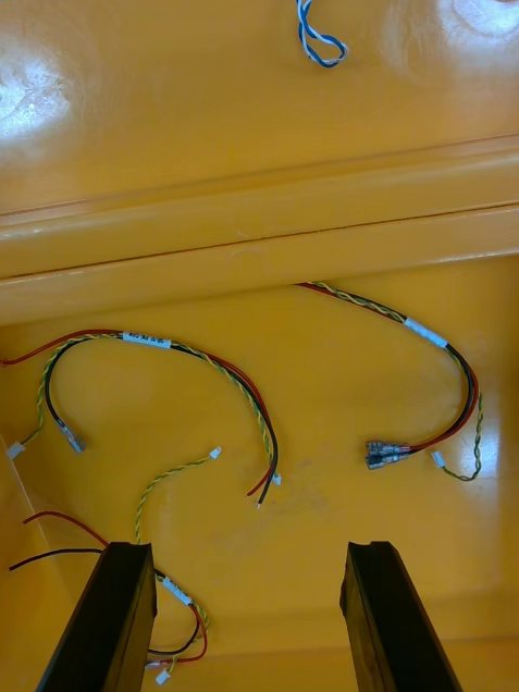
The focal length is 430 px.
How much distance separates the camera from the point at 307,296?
0.662 ft

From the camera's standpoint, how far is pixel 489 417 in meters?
0.225

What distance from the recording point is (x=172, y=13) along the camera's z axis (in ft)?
0.529

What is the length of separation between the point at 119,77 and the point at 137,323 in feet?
0.339

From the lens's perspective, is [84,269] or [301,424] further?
[301,424]

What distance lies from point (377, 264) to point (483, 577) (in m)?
0.238

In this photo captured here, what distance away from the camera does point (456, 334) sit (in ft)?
0.684

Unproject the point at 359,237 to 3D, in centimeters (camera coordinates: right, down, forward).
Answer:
(3.0, -3.3, 13.0)

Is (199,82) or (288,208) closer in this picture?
(288,208)

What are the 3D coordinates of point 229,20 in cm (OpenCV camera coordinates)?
(-1.2, -12.5, 16.2)

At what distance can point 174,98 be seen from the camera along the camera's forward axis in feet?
0.564

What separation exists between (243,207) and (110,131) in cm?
9.0

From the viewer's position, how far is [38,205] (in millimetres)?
187

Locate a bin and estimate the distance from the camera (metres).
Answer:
[325, 380], 0.217 metres

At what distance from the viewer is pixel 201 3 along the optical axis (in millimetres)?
160

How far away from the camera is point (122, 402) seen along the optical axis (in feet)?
0.726

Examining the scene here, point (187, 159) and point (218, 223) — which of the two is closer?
point (218, 223)

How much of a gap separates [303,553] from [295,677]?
0.319 ft
